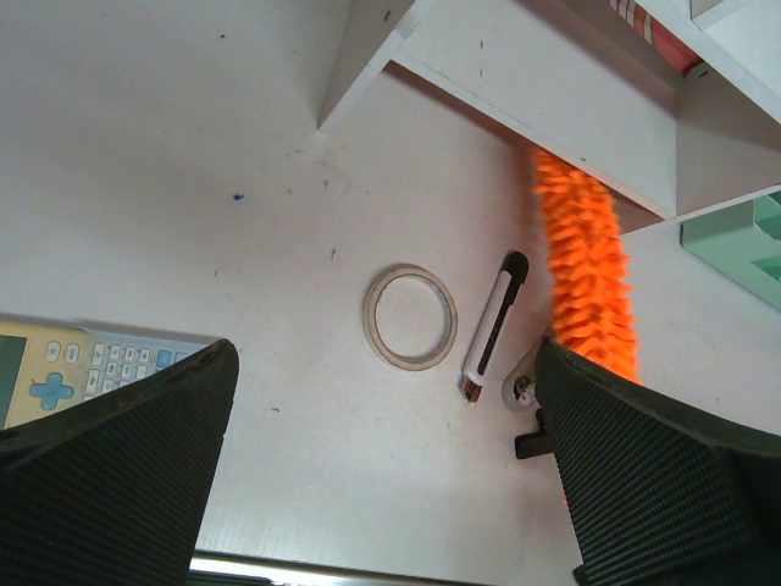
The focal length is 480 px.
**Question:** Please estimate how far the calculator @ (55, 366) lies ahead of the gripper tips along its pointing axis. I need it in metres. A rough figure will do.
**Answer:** Approximately 0.07 metres.

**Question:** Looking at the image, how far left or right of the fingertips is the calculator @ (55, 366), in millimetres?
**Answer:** Left by 201 millimetres.

